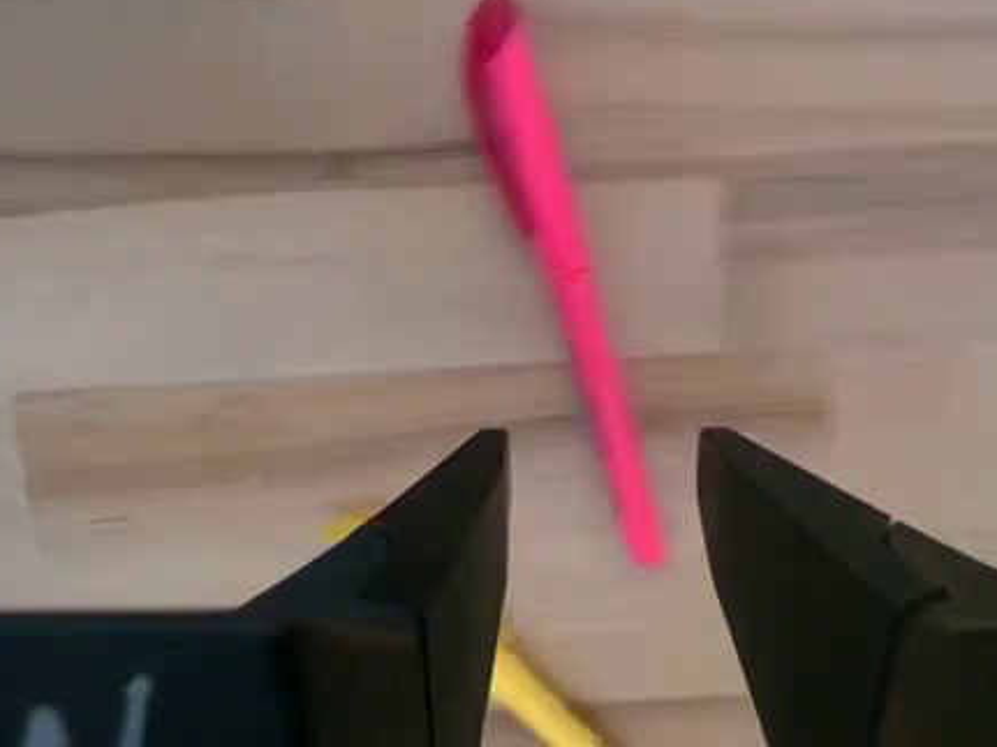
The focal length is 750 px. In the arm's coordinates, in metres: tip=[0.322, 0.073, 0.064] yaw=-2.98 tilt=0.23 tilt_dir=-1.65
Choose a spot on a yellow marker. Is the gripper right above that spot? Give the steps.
Yellow marker: at (521, 690)
Going straight down, the gripper lands at: (566, 376)
Gap right in the image ≈ -0.011 m
Gap up in the image ≈ -0.081 m
Image right, in the arm's axes = (cos(yaw), sin(yaw)) = (cos(-2.98), sin(-2.98)) = (-0.987, -0.161)
Image up, in the arm's axes = (-sin(yaw), cos(yaw)) = (0.161, -0.987)
Move = gap right × image right + gap up × image up = -0.011 × (-0.987, -0.161) + (-0.081) × (0.161, -0.987) = (-0.002, 0.082) m
Goal = tip + move = (0.322, 0.073) + (-0.002, 0.082) = (0.320, 0.155) m
Length of the move = √((-0.002)² + 0.082²) = 0.082 m
Lined up (within 0.02 m)? 0.082 ≥ 0.02, so no
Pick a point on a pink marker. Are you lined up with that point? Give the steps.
Pink marker: at (500, 79)
Going straight down, the gripper lands at: (566, 376)
Gap right in the image ≈ -0.015 m
Gap up in the image ≈ 0.068 m
Image right, in the arm's axes = (cos(yaw), sin(yaw)) = (cos(-2.98), sin(-2.98)) = (-0.987, -0.161)
Image up, in the arm's axes = (-sin(yaw), cos(yaw)) = (0.161, -0.987)
Move = gap right × image right + gap up × image up = -0.015 × (-0.987, -0.161) + 0.068 × (0.161, -0.987) = (0.026, -0.065) m
Goal = tip + move = (0.322, 0.073) + (0.026, -0.065) = (0.348, 0.008) m
Length of the move = √(0.026² + (-0.065)²) = 0.070 m
Lined up (within 0.02 m)? 0.070 ≥ 0.02, so no
